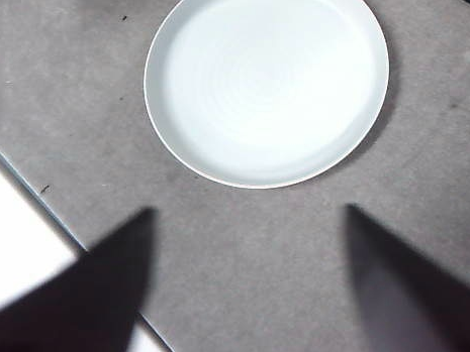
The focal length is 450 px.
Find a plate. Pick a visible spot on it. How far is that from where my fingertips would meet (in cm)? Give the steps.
Where the fingertips would meet: pixel (251, 219), depth ≈ 12.3 cm
Plate: pixel (265, 84), depth ≈ 35.5 cm
Forward = object depth − fingertip depth = 35.5 − 12.3 = 23.2 cm
Right of the fingertips ≈ 1.3 cm
Down from the fingertips ≈ -5.0 cm
Total distance = √(forward² + right² + down²) = √(23.2² + 1.3² + (-5.0)²) = 23.8 cm
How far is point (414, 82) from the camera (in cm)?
33.8
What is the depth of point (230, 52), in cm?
37.0
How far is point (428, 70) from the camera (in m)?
0.339
